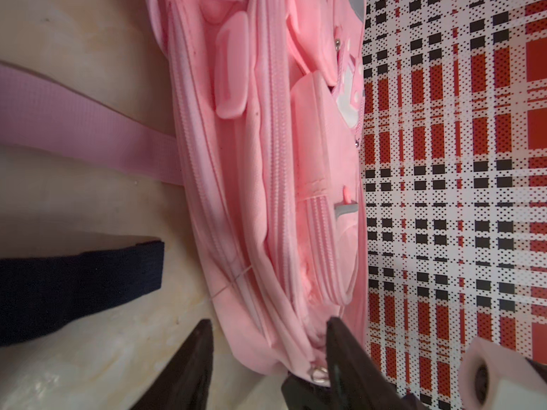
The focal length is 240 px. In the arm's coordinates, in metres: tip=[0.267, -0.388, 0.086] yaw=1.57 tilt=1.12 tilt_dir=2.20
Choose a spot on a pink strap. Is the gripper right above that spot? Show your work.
Pink strap: at (36, 111)
Spot straight below the gripper: (156, 299)
Error right in the image: about -0.056 m
Error up in the image: about 0.080 m
Image right, in the arm's axes = (cos(yaw), sin(yaw)) = (cos(1.57), sin(1.57)) = (0.001, 1.000)
Image up, in the arm's axes = (-sin(yaw), cos(yaw)) = (-1.000, 0.001)
Move = error right * image right + error up * image up = -0.056 * (0.001, 1.000) + 0.080 * (-1.000, 0.001) = (-0.080, -0.056) m
Target = tip + move = (0.267, -0.388) + (-0.080, -0.056) = (0.187, -0.444) m
Distance to move = sqrt((-0.080)^2 + (-0.056)^2) = 0.098 m
Lined up (within 0.02 m)? 0.098 >= 0.02, so no
